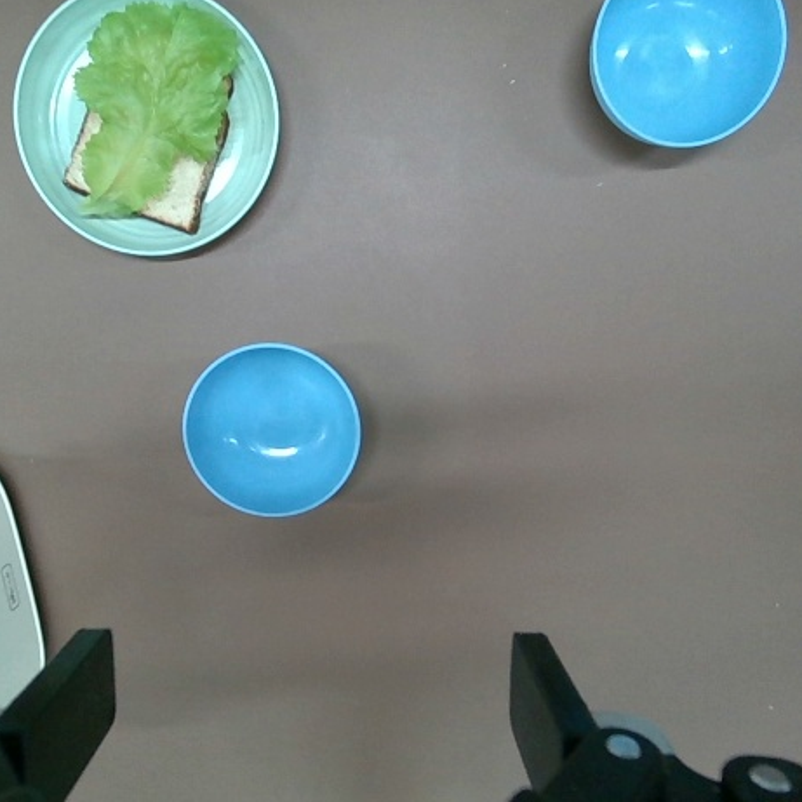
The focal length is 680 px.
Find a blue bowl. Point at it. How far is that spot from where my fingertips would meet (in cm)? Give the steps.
Where the fingertips would meet: pixel (316, 647), depth: about 16.4 cm
Blue bowl: pixel (688, 53), depth: about 50.4 cm
Ahead = object depth - fingertip depth = 50.4 - 16.4 = 34.0 cm
Right of the fingertips: about 25.9 cm
Down from the fingertips: about -31.8 cm
Distance = sqrt(ahead^2 + right^2 + down^2) = sqrt(34.0^2 + 25.9^2 + (-31.8)^2) = 53.3 cm
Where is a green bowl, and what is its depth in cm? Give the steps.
Pixel: (49, 113)
Opposite edges: (48, 19), (244, 215)
Apparent span = sqrt((244 - 48)^2 + (215 - 19)^2) = 277 px
Actual span: about 20.1 cm
Distance from the camera = focal length * actual span / apparent span = 680 * 20.1 / 277 = 49.3 cm
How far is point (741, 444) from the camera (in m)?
0.561
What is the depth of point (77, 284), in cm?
54.6
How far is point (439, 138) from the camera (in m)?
0.526
